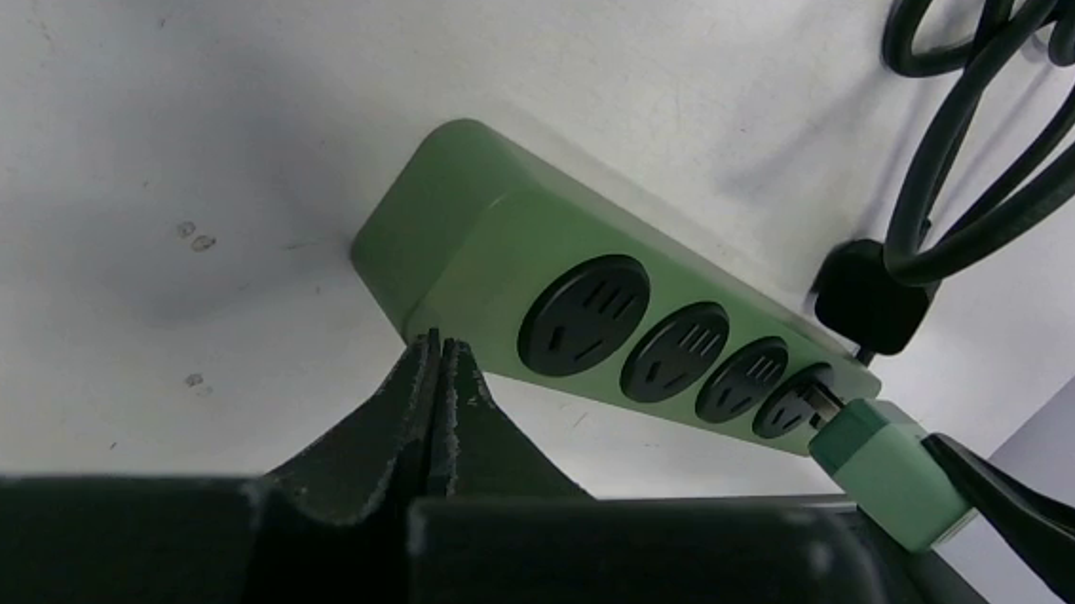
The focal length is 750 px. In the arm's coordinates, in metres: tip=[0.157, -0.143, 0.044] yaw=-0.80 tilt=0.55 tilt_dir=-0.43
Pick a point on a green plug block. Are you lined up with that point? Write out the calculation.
Green plug block: at (867, 449)
Spot straight below the gripper: (413, 310)
Gap right in the image ≈ 0.137 m
Gap up in the image ≈ -0.089 m
Image right, in the arm's axes = (cos(yaw), sin(yaw)) = (cos(-0.80), sin(-0.80)) = (0.697, -0.717)
Image up, in the arm's axes = (-sin(yaw), cos(yaw)) = (0.717, 0.697)
Move = gap right × image right + gap up × image up = 0.137 × (0.697, -0.717) + (-0.089) × (0.717, 0.697) = (0.032, -0.160) m
New position = tip + move = (0.157, -0.143) + (0.032, -0.160) = (0.189, -0.303) m
Distance to move = √(0.032² + (-0.160)²) = 0.163 m
Lined up (within 0.02 m)? 0.163 ≥ 0.02, so no
